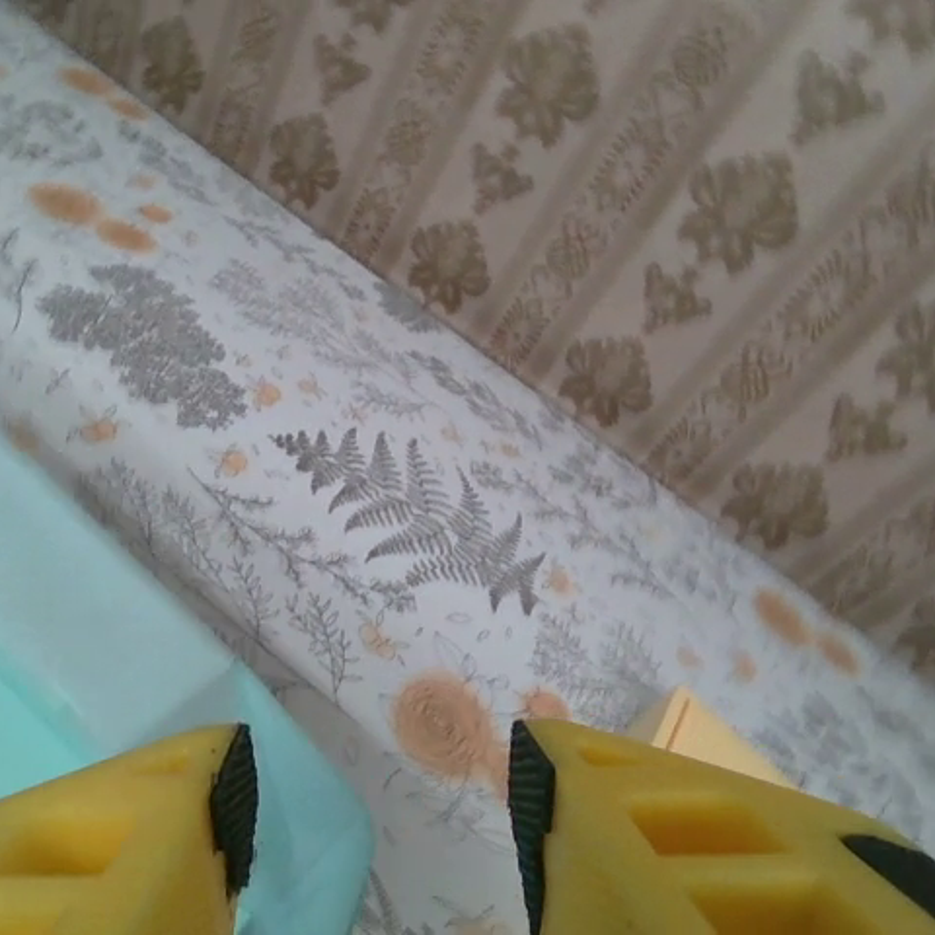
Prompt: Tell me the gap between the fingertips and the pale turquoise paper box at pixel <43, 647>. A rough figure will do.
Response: About 9 cm straight-line.

